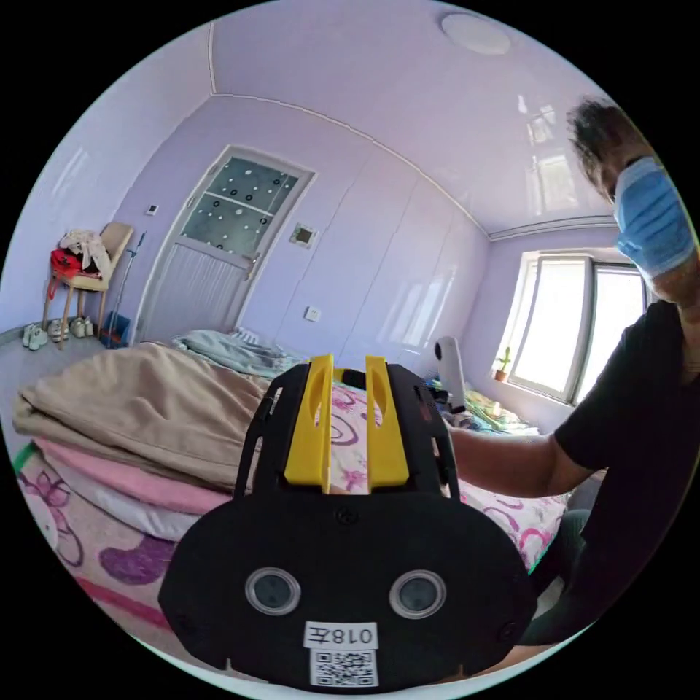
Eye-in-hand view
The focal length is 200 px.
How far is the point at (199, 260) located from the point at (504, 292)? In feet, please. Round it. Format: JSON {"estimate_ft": 10}
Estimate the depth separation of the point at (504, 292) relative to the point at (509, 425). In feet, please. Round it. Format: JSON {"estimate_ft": 2}
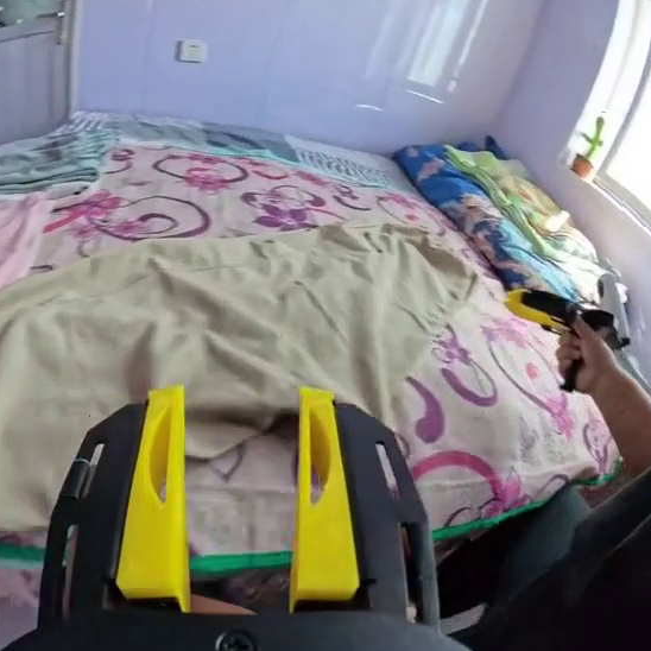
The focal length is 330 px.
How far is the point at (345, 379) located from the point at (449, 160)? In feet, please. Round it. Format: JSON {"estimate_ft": 5}
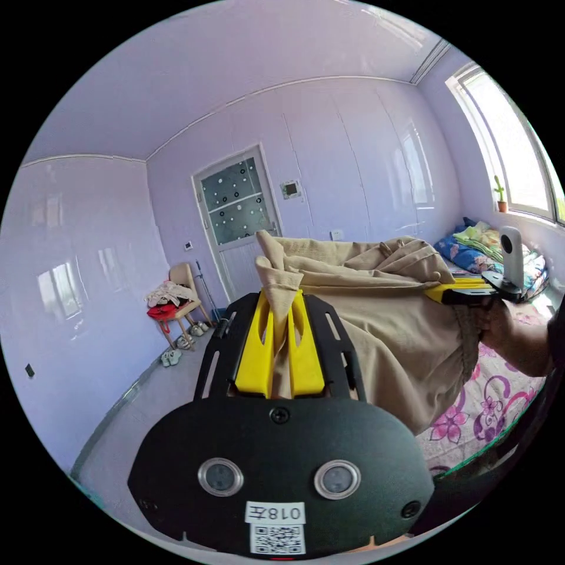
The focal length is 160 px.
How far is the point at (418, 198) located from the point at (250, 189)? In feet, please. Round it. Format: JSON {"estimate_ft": 6}
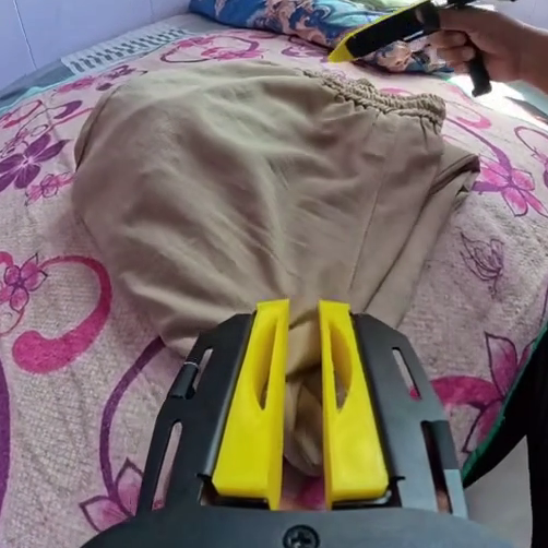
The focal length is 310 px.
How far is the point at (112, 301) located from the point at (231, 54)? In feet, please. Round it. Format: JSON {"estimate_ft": 2}
